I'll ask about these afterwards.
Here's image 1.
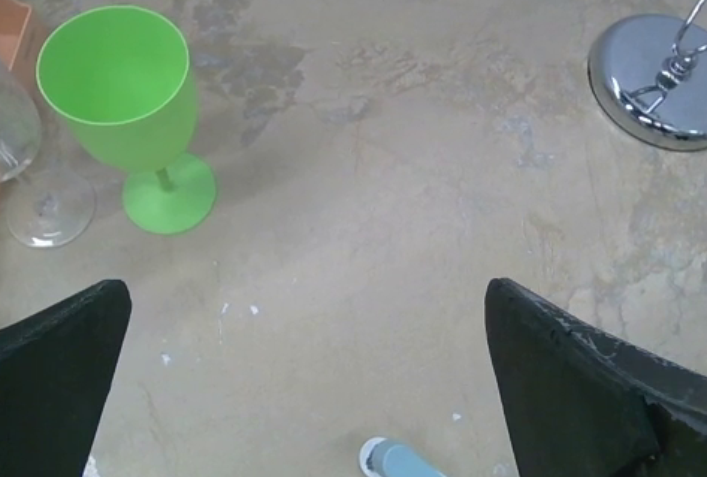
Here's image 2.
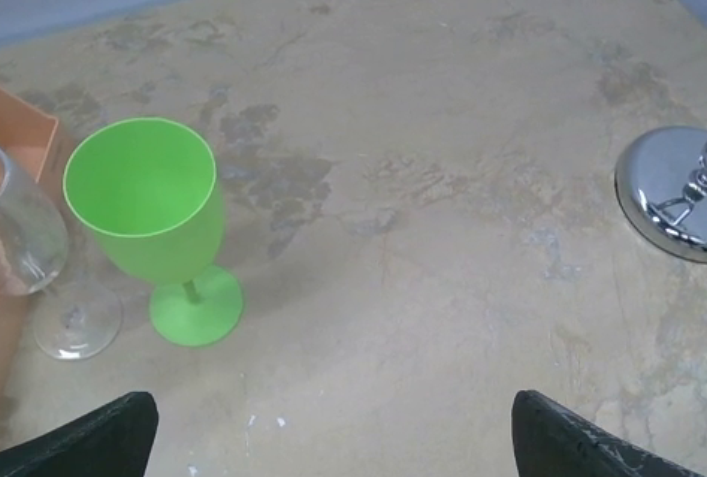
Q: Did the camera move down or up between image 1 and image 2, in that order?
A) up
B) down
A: A
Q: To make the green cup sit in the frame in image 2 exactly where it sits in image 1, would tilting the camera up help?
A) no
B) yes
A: A
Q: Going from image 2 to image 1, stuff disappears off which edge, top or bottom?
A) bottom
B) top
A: B
